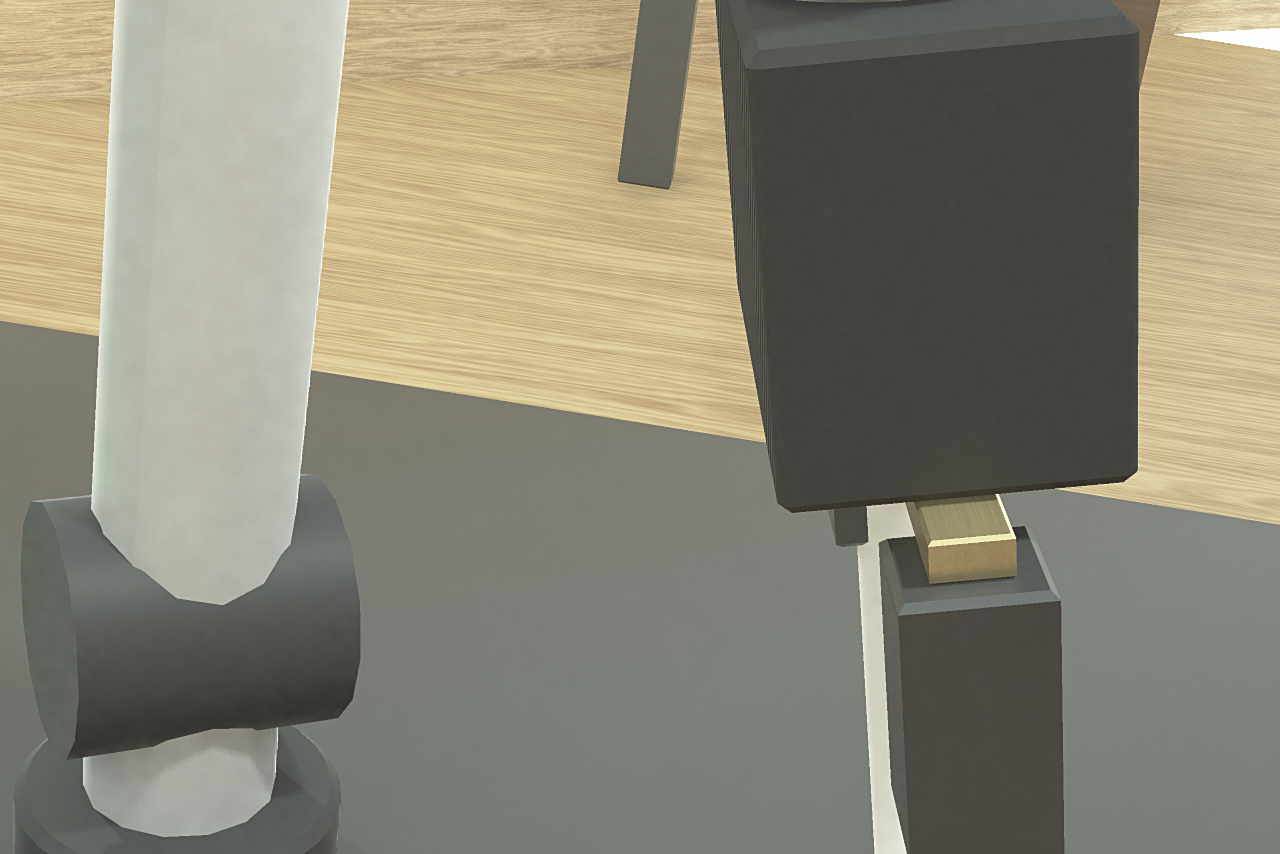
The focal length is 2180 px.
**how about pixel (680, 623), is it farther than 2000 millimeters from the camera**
No.

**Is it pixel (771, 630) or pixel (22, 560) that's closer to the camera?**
pixel (22, 560)

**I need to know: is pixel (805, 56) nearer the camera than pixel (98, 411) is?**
Yes.

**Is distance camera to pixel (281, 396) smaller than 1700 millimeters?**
Yes.

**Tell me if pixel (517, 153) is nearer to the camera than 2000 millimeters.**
No.

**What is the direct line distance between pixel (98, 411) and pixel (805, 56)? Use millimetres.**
509

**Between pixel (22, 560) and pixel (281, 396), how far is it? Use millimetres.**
143

